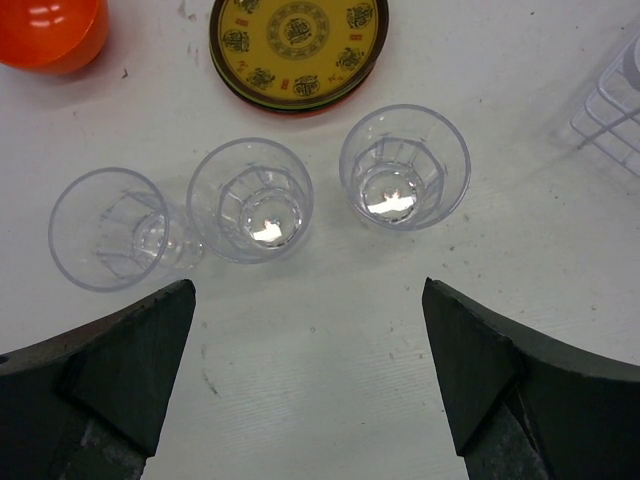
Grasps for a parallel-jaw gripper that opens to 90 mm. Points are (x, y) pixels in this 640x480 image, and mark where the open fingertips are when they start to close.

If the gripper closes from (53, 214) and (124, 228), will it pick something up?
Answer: Yes

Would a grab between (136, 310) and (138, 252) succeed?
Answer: Yes

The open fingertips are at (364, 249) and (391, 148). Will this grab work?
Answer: No

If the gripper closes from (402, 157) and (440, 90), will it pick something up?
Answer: Yes

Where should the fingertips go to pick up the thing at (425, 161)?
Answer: [[429, 236], [457, 114]]

